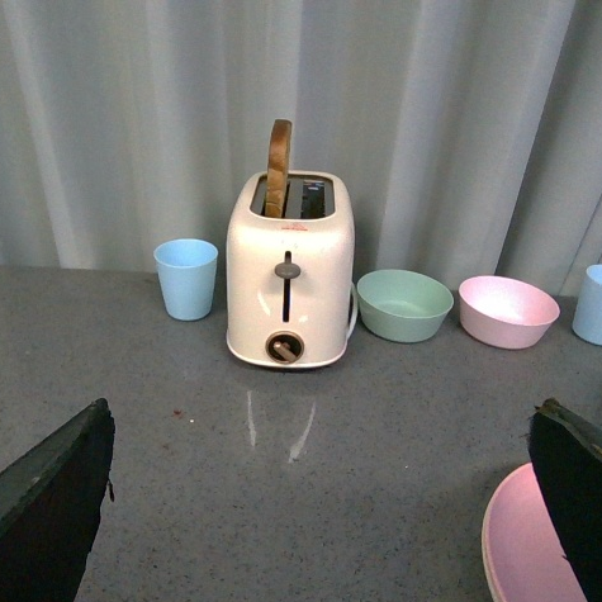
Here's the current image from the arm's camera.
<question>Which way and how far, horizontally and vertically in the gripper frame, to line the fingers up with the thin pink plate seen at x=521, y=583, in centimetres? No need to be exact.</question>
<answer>Aligning the claw with the thin pink plate seen at x=521, y=583 in the gripper's own frame takes 17 centimetres right and 27 centimetres down.</answer>
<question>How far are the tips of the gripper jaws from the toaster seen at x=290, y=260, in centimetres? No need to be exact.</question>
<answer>Around 38 centimetres to the toaster seen at x=290, y=260.</answer>
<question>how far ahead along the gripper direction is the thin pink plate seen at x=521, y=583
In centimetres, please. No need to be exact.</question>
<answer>Something like 13 centimetres.</answer>
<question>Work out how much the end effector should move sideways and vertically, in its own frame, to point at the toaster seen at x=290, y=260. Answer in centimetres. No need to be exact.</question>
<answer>In the gripper's own frame, pointing the fingers straight at the toaster seen at x=290, y=260 calls for a shift of 1 centimetre right and 13 centimetres down.</answer>
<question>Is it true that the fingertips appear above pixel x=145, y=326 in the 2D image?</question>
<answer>No.</answer>
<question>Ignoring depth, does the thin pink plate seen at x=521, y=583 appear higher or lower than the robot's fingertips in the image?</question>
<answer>The thin pink plate seen at x=521, y=583 is lower in the image.</answer>
